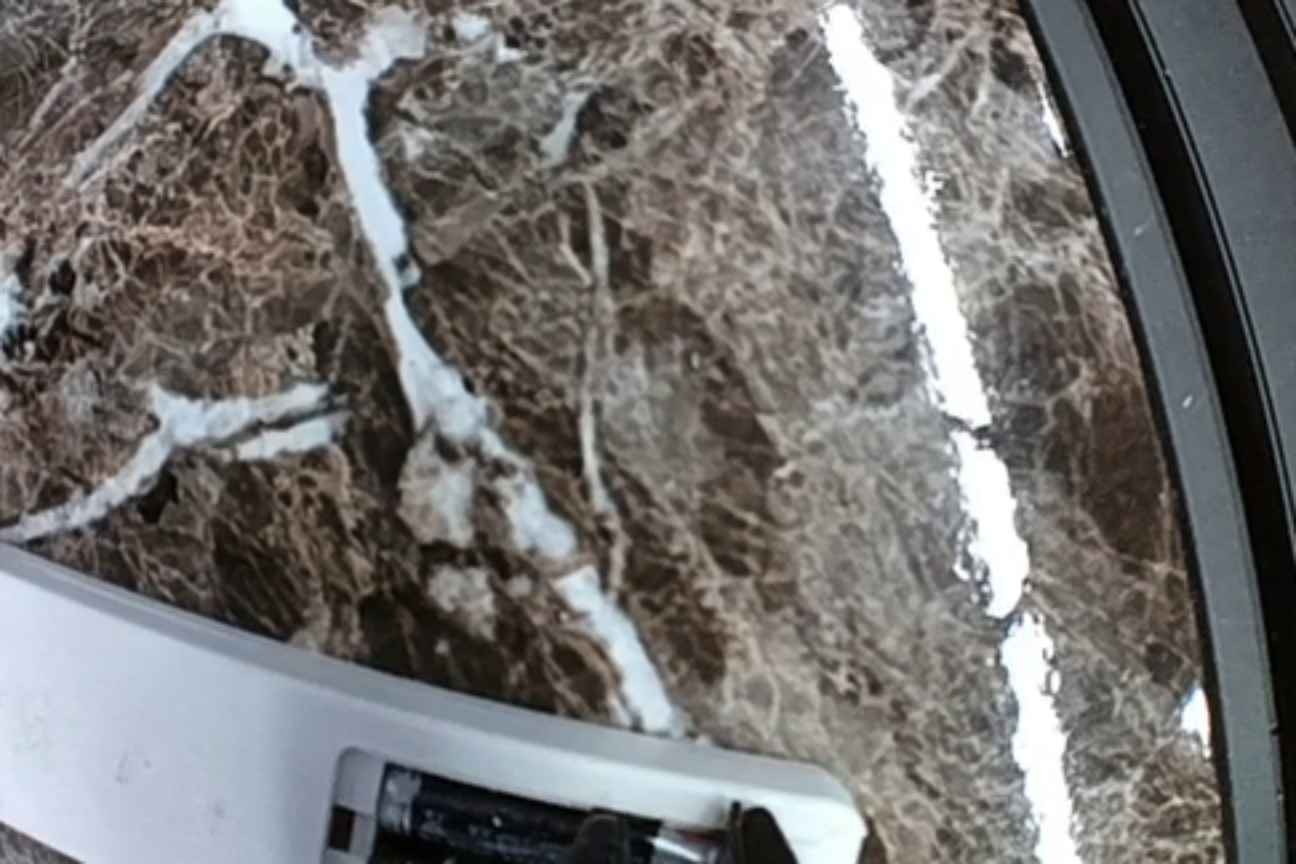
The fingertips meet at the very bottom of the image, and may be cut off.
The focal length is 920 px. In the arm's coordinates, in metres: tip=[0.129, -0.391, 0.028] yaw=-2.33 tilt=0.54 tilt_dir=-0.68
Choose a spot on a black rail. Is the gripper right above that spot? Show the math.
Black rail: at (1161, 388)
Spot straight below the gripper: (679, 844)
Gap right in the image: about 0.067 m
Gap up in the image: about 0.051 m
Image right, in the arm's axes = (cos(yaw), sin(yaw)) = (cos(-2.33), sin(-2.33)) = (-0.688, -0.725)
Image up, in the arm's axes = (-sin(yaw), cos(yaw)) = (0.725, -0.688)
Move = gap right * image right + gap up * image up = 0.067 * (-0.688, -0.725) + 0.051 * (0.725, -0.688) = (-0.009, -0.084) m
New position = tip + move = (0.129, -0.391) + (-0.009, -0.084) = (0.120, -0.475) m
Length of the move = sqrt((-0.009)^2 + (-0.084)^2) = 0.084 m
Lined up (within 0.02 m)? 0.084 >= 0.02, so no
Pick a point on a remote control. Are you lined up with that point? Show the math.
Remote control: at (118, 745)
Spot straight below the gripper: (679, 844)
Gap right in the image: about -0.070 m
Gap up in the image: about 0.008 m
Image right, in the arm's axes = (cos(yaw), sin(yaw)) = (cos(-2.33), sin(-2.33)) = (-0.688, -0.725)
Image up, in the arm's axes = (-sin(yaw), cos(yaw)) = (0.725, -0.688)
Move = gap right * image right + gap up * image up = -0.070 * (-0.688, -0.725) + 0.008 * (0.725, -0.688) = (0.054, 0.045) m
New position = tip + move = (0.129, -0.391) + (0.054, 0.045) = (0.183, -0.346) m
Length of the move = sqrt(0.054^2 + 0.045^2) = 0.070 m
Lined up (within 0.02 m)? 0.070 >= 0.02, so no
